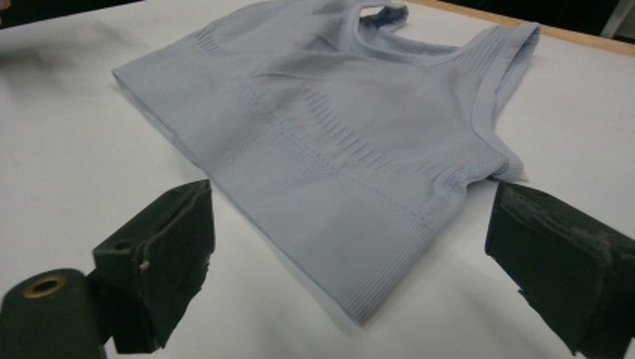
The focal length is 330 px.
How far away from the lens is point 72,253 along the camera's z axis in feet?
0.560

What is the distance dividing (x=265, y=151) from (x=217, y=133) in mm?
38

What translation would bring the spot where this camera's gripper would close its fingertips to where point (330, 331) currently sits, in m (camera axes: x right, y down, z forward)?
(-0.003, 0.059, 0.027)

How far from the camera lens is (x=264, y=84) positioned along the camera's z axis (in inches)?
9.30

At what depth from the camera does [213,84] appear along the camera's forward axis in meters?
0.260

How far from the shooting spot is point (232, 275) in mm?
160

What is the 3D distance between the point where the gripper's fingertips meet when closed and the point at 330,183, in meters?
0.079

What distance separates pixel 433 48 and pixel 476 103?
0.095 meters

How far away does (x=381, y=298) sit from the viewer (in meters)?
0.144

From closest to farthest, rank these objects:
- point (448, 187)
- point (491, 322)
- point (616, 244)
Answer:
point (616, 244), point (491, 322), point (448, 187)

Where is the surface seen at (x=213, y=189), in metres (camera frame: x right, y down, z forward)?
(-0.065, 0.006, 0.205)

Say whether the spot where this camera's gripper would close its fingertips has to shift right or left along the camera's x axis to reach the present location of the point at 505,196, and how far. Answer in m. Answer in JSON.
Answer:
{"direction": "right", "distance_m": 0.040}

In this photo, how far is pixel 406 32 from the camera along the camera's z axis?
15.45 inches

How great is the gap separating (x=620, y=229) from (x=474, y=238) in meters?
0.081

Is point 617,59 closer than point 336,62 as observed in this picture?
No

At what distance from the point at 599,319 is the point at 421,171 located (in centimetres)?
13.4

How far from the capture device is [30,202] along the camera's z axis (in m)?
0.199

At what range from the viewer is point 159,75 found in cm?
29.0

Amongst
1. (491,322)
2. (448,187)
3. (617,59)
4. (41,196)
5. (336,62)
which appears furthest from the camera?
(617,59)

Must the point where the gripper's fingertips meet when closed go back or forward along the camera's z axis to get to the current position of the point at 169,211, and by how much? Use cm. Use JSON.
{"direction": "back", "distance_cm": 3.9}

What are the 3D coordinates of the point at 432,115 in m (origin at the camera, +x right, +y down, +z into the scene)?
(0.083, -0.046, 0.235)

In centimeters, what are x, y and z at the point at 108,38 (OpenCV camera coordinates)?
(-25.7, -17.4, 39.8)

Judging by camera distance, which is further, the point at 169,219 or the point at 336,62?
the point at 336,62

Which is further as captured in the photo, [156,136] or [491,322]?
[156,136]

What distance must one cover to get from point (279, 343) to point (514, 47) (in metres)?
0.320

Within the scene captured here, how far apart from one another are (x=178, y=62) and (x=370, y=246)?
0.247m

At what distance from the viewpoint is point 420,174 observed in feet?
0.627
